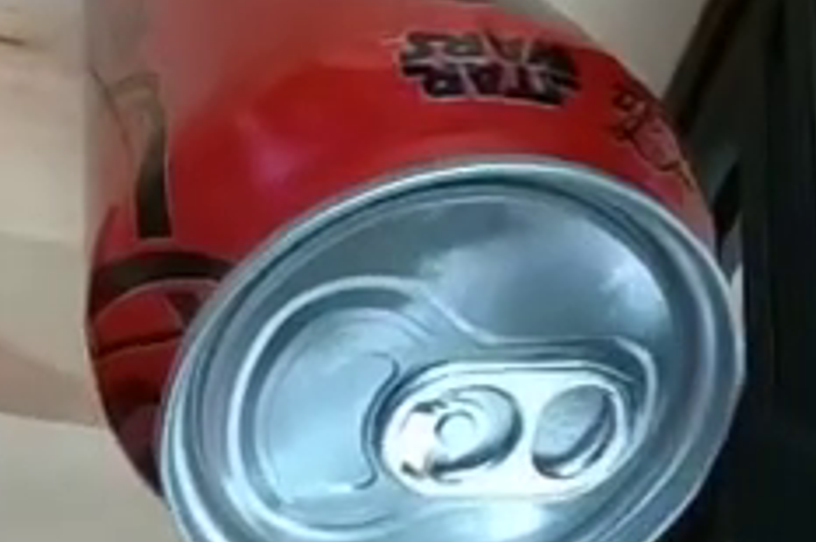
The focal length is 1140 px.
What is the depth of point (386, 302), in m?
0.096
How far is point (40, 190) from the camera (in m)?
0.219
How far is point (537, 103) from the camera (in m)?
0.097
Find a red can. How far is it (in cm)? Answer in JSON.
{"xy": [415, 326], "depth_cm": 9.8}
